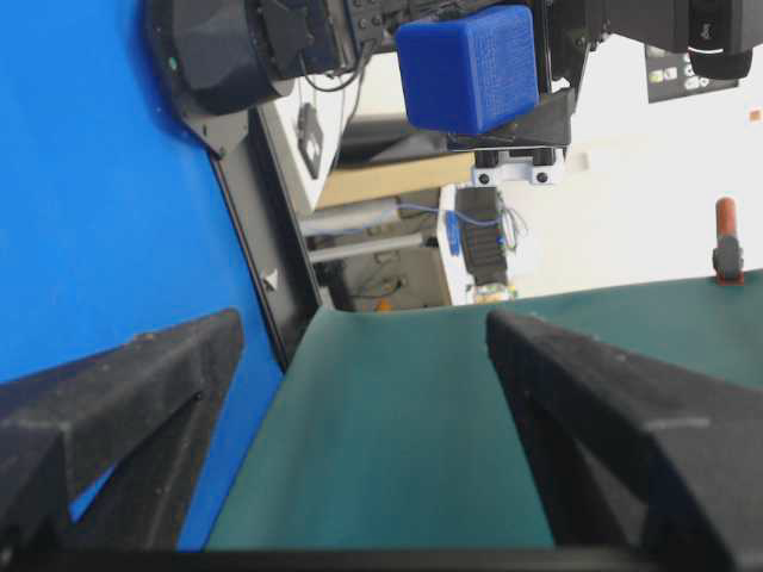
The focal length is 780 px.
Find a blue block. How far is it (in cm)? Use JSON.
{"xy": [467, 66], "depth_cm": 28.4}
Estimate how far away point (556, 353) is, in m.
0.121
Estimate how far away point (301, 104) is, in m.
1.250
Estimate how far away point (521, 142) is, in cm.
36.7
